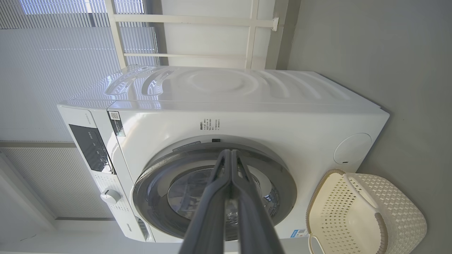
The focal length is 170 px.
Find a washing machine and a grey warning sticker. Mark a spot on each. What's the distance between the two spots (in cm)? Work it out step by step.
Washing machine: at (154, 121), depth ≈ 37.9 cm
Grey warning sticker: at (113, 114), depth ≈ 36.9 cm
Gap across the image ≈ 8.6 cm
Depth gap = 37.9 - 36.9 = 1.0 cm
Distance = sqrt(gap across the image^2 + depth gap^2) = sqrt(8.6^2 + 1.0^2) = 8.7 cm
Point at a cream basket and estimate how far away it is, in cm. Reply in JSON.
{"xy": [364, 219], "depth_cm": 49.6}
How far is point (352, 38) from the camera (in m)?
0.527
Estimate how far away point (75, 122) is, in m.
0.386
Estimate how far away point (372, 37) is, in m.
0.458
